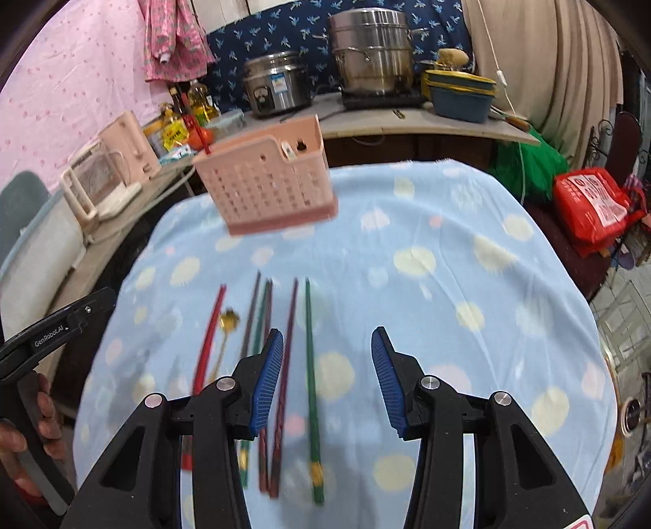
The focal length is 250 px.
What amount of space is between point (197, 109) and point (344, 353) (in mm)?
1122

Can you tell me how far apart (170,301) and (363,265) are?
286 mm

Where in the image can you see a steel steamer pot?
(370, 49)

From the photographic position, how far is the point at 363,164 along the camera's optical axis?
0.750 meters

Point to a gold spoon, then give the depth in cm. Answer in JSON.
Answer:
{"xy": [229, 320], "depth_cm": 27.6}

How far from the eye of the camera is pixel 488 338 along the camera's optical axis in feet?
0.676

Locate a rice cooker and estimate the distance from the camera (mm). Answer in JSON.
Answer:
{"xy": [276, 85], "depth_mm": 712}

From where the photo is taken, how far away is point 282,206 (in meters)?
0.358

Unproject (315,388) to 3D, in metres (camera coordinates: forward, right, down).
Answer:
(0.217, -0.011, 0.106)

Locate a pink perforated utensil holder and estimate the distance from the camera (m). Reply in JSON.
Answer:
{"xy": [268, 187], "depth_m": 0.334}

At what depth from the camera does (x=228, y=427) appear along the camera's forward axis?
0.197 ft

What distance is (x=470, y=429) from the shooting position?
0.060 metres

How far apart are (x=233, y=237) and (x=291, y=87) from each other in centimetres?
71.6

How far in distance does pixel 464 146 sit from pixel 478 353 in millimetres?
730

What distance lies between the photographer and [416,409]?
6.6 cm

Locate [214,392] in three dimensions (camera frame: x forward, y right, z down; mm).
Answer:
(70, -37, 39)

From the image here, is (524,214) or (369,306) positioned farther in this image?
(524,214)

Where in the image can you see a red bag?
[594, 207]

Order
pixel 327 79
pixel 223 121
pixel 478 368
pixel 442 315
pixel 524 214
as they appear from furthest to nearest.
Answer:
pixel 327 79 → pixel 223 121 → pixel 524 214 → pixel 442 315 → pixel 478 368

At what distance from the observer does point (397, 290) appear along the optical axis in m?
0.267

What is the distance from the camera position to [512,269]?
232 millimetres

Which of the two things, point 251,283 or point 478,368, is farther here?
point 251,283
